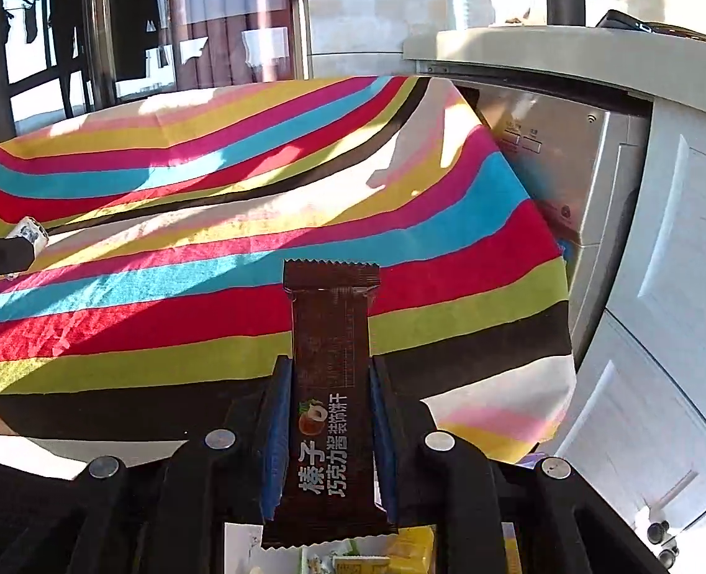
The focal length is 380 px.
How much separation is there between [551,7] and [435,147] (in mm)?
317

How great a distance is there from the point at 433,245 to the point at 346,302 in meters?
0.27

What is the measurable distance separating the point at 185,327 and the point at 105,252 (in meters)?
0.22

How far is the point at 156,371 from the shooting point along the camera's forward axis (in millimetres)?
238

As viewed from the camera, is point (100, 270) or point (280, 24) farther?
point (280, 24)

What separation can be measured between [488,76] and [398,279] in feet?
1.22

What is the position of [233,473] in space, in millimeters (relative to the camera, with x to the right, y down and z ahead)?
(-24, 39, 69)

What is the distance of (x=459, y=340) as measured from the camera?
0.27m

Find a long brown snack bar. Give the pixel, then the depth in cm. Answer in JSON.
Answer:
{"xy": [332, 402], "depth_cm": 10.1}

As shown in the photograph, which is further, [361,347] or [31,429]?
[31,429]

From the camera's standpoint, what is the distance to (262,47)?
0.92 meters

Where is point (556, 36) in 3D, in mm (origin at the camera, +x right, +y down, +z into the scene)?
(231, -272, 312)

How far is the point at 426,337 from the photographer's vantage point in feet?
0.88

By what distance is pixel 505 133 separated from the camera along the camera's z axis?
395 mm

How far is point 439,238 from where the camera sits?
0.38 meters

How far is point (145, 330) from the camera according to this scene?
10.83 inches

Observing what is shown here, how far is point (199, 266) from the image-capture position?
1.179ft

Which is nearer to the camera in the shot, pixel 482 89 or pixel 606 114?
pixel 606 114
